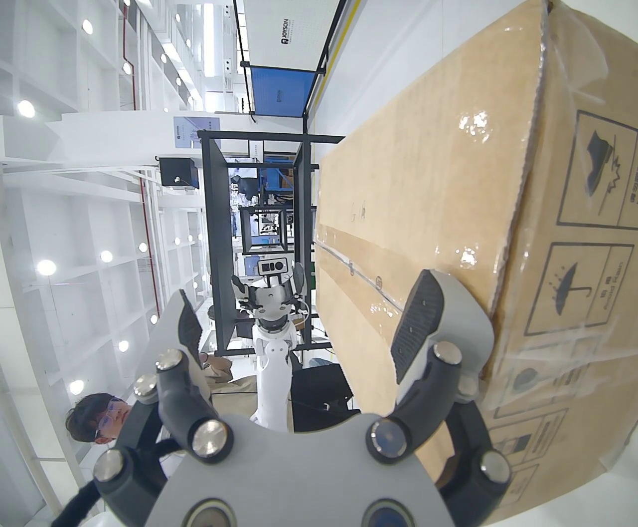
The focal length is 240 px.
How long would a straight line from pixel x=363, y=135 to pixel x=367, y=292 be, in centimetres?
12.3 cm
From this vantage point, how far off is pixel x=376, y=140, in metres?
Depth: 0.164 m.
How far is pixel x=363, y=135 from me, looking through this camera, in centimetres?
18.4 cm, roughly.
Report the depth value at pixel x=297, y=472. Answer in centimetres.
Looks like 4.8 cm.
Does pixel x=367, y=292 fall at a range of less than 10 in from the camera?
Yep
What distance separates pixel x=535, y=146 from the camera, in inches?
Around 2.6 in.
